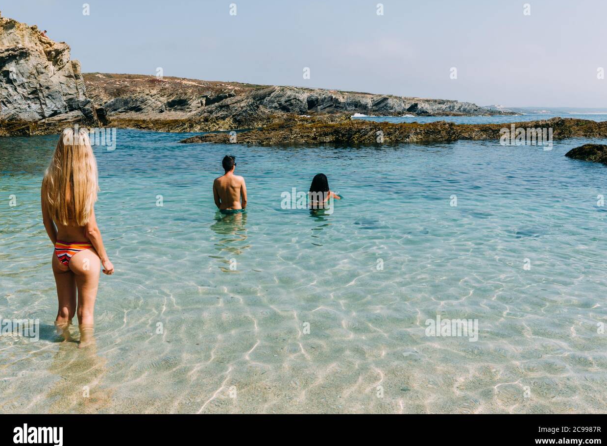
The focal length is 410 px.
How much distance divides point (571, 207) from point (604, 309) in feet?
25.6

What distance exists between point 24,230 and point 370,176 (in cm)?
1332

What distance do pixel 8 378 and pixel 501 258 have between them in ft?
26.6

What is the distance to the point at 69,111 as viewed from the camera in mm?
48493

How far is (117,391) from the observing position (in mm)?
4194

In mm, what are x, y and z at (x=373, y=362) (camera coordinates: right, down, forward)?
(812, 1632, 4752)

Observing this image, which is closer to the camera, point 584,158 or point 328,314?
point 328,314

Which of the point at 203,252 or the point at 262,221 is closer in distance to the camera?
the point at 203,252

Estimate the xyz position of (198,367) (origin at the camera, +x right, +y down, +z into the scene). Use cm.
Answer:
(-120, 165, 465)

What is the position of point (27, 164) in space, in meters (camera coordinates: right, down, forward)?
(-14.28, -3.00, 21.23)

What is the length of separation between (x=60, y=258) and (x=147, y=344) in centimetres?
145

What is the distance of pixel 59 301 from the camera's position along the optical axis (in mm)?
5096

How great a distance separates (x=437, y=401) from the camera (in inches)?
161

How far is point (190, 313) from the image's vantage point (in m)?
5.96

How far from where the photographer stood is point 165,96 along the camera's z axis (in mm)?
76965

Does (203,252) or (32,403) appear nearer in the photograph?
(32,403)

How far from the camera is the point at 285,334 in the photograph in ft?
17.7

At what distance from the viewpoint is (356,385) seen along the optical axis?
4.34 metres

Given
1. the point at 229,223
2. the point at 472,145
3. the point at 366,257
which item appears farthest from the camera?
the point at 472,145

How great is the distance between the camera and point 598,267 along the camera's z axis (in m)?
7.66

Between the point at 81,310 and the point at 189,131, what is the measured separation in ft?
155

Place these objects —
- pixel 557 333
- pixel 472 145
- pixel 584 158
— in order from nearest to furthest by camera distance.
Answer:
pixel 557 333 → pixel 584 158 → pixel 472 145

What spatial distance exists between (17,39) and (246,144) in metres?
32.7
